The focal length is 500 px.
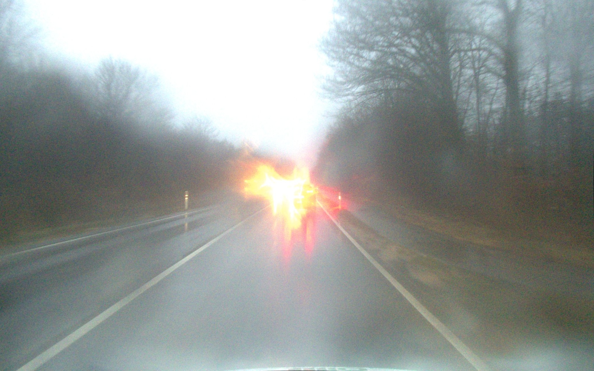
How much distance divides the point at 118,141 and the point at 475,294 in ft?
95.6

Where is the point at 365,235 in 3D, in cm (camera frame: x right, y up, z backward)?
(201, -160, -1576)

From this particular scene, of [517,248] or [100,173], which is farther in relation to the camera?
[100,173]

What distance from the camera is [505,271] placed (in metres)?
7.52

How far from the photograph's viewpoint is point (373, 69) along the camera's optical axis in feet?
66.1

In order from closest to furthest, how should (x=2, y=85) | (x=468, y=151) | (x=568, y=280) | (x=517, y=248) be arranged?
(x=568, y=280), (x=517, y=248), (x=468, y=151), (x=2, y=85)

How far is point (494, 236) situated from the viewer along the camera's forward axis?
14.6m

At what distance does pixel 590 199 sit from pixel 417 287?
976 centimetres

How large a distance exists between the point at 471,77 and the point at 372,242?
9.19 m

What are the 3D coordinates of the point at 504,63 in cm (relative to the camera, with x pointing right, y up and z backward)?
(830, 467, -2049)

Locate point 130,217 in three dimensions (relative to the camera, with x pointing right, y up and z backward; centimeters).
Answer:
(-800, -155, -2336)

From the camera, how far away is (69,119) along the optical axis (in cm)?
3400

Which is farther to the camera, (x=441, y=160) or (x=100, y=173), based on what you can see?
(x=100, y=173)

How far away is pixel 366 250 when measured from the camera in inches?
459

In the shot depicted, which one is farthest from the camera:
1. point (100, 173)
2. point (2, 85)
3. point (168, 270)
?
point (100, 173)

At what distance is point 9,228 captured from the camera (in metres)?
18.7

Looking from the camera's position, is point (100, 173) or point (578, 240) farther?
point (100, 173)

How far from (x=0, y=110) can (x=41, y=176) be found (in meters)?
6.74

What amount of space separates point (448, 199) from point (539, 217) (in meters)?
12.4

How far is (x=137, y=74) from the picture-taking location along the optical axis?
38353mm

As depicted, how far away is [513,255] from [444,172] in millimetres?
19365

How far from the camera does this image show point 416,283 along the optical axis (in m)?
8.16

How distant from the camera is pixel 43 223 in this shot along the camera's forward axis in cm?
2130
